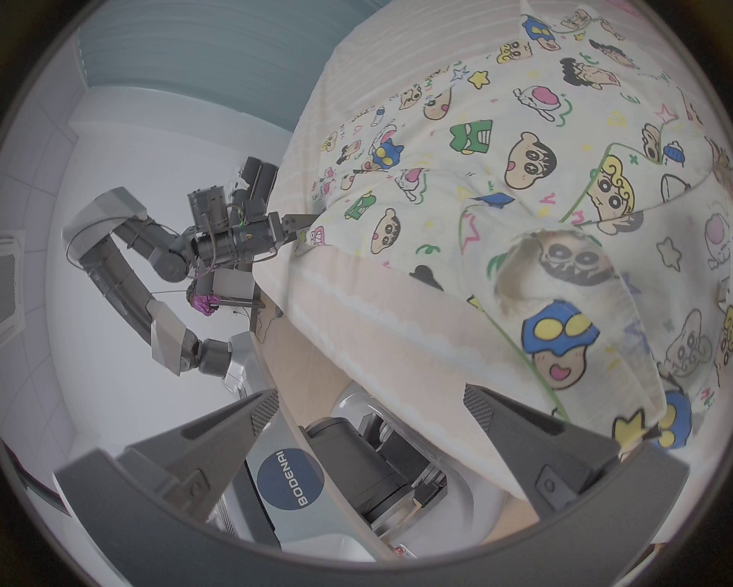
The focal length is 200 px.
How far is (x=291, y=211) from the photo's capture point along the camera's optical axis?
48.6 cm

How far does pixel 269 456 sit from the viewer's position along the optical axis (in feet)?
0.610

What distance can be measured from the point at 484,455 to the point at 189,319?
2.691 m

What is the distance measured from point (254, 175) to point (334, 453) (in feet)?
7.650

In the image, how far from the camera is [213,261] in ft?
0.846

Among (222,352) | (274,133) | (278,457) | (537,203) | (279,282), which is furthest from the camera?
(274,133)

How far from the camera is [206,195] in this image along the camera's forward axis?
212mm

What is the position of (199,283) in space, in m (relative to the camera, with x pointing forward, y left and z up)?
(1.573, 1.624, 0.100)

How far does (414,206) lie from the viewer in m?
0.177

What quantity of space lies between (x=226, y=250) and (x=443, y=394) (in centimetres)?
34.4

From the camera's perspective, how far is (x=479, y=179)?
0.439 ft

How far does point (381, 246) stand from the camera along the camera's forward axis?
0.673ft

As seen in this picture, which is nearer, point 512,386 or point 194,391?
point 512,386

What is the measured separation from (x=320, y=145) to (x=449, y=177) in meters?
0.417

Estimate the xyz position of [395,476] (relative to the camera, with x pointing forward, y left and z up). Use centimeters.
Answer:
(23.1, -4.5, -27.4)

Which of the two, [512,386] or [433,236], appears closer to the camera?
[512,386]

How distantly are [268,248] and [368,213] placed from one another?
18.4 cm

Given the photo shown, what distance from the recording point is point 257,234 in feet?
0.932

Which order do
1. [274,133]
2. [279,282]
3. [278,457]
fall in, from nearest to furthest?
[278,457], [279,282], [274,133]

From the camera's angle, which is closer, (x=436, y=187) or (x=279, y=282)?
(x=436, y=187)

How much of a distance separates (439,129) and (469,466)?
1.090ft

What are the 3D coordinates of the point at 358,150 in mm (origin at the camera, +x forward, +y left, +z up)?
(280, 12, 234)

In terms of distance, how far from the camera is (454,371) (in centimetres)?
14.6
